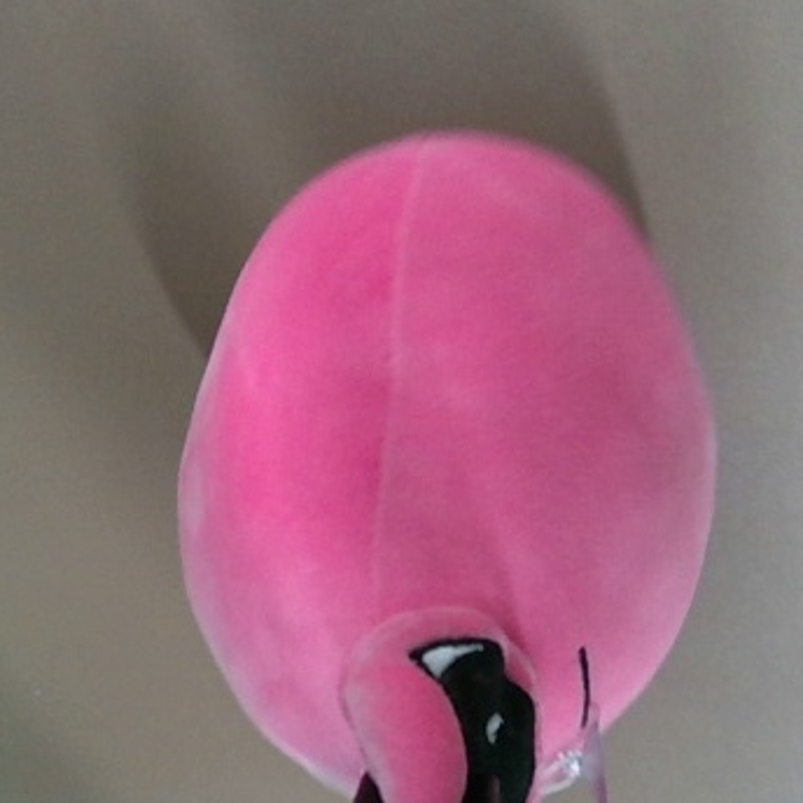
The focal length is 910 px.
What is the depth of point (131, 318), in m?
0.31
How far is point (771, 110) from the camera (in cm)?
24.7
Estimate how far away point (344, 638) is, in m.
0.18
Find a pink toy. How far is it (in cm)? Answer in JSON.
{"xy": [454, 437], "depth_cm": 18.3}
